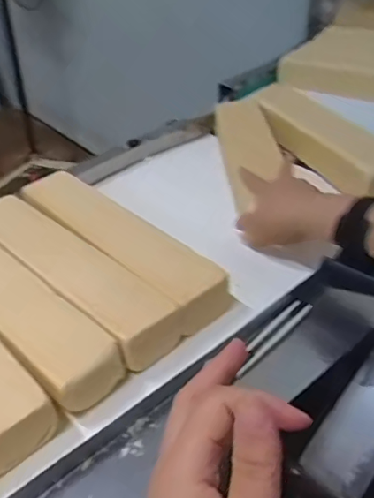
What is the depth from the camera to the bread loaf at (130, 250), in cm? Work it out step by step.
Opposite edges: (50, 174), (218, 317)
Actual span parallel to the image plane: about 29.3 cm
Span in the image = sqrt((218 - 50)^2 + (317 - 174)^2) = 221 px
Focal length: about 520 px
Depth = focal length * actual span / span in the image = 520 * 29.3 / 221 = 68.9 cm
